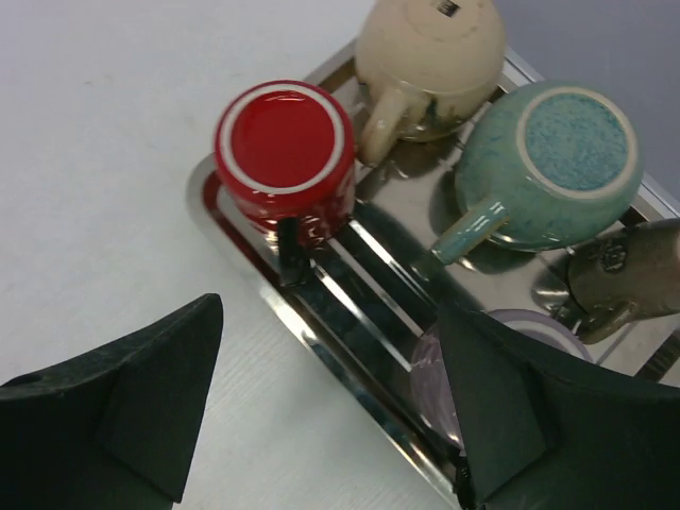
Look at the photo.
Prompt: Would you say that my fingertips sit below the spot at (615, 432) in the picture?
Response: No.

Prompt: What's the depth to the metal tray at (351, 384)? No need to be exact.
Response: 287 mm from the camera.

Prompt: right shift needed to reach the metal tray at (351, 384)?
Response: yes

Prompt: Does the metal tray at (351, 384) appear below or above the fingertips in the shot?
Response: The metal tray at (351, 384) appears below the fingertips in the shot.

